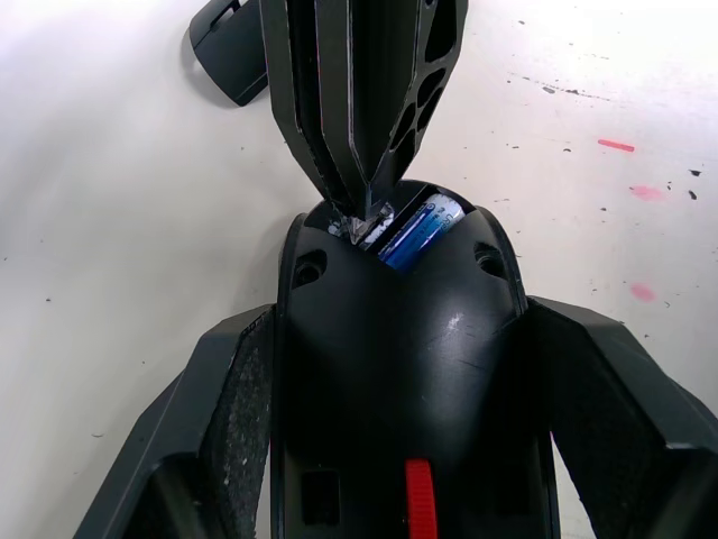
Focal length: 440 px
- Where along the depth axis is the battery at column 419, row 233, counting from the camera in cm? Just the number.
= 10.9
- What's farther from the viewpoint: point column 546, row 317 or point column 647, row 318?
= point column 647, row 318
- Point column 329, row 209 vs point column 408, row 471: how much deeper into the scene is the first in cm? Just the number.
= 3.9
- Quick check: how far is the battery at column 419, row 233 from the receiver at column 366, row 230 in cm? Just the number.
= 1.3
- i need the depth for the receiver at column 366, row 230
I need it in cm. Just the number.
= 11.0
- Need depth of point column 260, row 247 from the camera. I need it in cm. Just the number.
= 13.9
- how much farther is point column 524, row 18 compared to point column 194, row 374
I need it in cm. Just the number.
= 13.0
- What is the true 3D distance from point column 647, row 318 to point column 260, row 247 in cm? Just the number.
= 11.7
